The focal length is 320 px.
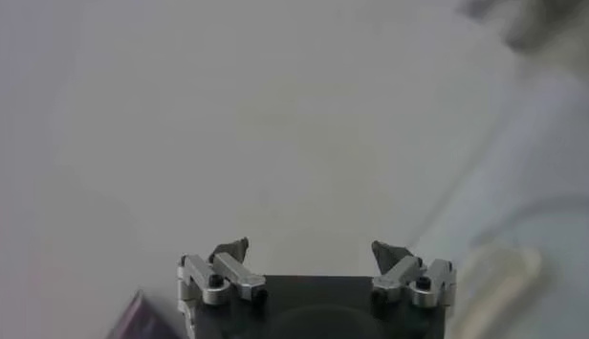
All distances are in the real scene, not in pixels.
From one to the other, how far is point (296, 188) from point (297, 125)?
137 millimetres

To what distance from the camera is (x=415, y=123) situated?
658mm

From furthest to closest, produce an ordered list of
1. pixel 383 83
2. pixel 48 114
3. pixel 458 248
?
pixel 48 114
pixel 383 83
pixel 458 248

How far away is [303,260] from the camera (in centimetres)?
71.1

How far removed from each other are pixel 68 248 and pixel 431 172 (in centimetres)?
88.8

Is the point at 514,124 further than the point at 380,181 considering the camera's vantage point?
No

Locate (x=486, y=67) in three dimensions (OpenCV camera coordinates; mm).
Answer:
(392, -208, 632)

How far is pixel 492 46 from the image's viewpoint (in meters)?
0.62

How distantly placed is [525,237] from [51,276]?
1010mm

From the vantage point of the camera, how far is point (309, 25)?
26.32 inches

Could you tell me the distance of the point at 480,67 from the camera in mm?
633

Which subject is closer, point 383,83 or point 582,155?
point 582,155

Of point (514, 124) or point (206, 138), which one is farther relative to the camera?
point (206, 138)

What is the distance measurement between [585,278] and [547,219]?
0.09 meters

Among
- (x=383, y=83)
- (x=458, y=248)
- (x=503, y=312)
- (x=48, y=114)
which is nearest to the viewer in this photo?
(x=503, y=312)

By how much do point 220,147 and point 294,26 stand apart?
1.021 feet

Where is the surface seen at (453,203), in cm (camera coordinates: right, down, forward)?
(29.3, 6.2, 57.3)

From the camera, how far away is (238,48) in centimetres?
69.2

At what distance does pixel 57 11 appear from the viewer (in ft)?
2.32

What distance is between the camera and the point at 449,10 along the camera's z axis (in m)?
0.63

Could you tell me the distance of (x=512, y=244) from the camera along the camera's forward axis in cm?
37.0

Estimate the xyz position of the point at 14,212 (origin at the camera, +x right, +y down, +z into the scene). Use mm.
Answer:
(-709, 108, 799)

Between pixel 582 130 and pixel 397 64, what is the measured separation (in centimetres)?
35.7
